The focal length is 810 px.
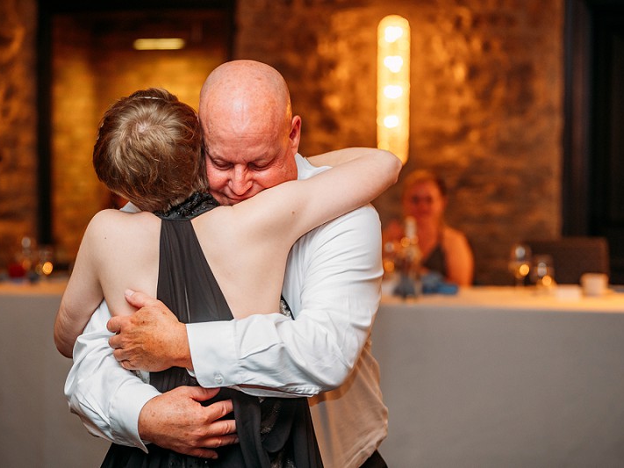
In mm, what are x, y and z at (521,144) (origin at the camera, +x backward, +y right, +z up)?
(-5852, 1514, 646)

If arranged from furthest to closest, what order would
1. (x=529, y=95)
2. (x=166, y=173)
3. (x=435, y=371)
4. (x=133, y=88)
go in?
(x=133, y=88) > (x=529, y=95) > (x=435, y=371) > (x=166, y=173)

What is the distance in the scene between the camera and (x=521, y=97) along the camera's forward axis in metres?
5.83

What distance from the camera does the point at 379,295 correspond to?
163 cm

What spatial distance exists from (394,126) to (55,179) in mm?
2908

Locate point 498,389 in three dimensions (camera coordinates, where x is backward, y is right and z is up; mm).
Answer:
(-3352, 769, -642)

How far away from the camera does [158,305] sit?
150 cm

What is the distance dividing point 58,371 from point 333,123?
3.11 meters

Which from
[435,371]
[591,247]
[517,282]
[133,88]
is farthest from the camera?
[133,88]

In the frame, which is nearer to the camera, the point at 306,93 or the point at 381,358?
the point at 381,358

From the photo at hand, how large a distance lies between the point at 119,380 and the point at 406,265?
2297mm

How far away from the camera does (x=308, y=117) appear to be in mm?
6039

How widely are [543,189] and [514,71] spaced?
873 mm

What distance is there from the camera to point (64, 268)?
6.16 meters

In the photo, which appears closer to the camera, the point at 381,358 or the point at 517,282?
the point at 381,358

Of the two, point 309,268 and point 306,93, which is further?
point 306,93

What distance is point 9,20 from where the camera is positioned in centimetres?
629

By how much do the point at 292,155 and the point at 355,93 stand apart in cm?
442

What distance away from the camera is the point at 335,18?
19.6 feet

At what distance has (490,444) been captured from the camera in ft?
11.0

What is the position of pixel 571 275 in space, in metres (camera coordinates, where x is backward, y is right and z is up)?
(-4.89, 1.57, -0.25)

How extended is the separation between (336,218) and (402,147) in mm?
3652

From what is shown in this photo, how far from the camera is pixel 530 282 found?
13.7 ft
